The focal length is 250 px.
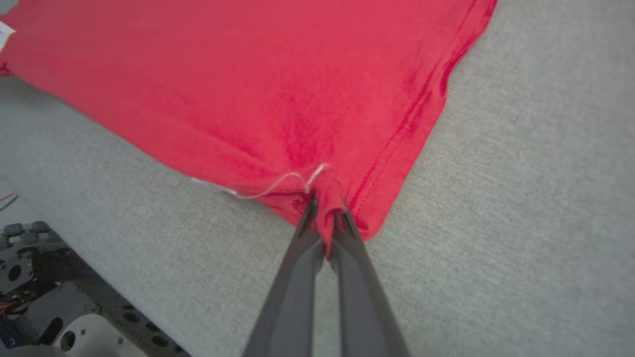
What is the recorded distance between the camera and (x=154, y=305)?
0.138 m

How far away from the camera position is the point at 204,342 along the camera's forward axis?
0.130 meters

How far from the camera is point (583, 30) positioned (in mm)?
152

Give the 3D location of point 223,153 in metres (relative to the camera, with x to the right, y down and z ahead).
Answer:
(-0.053, -0.014, 0.141)

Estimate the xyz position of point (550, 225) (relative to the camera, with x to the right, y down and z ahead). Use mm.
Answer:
(117, 24, 117)

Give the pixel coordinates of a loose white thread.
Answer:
[317, 172]

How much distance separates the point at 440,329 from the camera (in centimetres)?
11.2

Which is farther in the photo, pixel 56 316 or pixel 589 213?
pixel 56 316

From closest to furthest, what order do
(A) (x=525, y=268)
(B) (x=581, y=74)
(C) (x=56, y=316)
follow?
(A) (x=525, y=268)
(B) (x=581, y=74)
(C) (x=56, y=316)

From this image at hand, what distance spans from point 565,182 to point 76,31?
1.118ft

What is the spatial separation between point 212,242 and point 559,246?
17.9 centimetres

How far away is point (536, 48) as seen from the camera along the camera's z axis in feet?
0.486

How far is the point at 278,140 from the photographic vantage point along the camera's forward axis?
0.466 ft

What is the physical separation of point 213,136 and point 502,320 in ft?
0.580

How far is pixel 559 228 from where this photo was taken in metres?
0.116

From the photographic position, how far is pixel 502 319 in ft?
0.361

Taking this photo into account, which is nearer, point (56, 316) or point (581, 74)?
point (581, 74)

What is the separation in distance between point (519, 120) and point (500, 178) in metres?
0.038
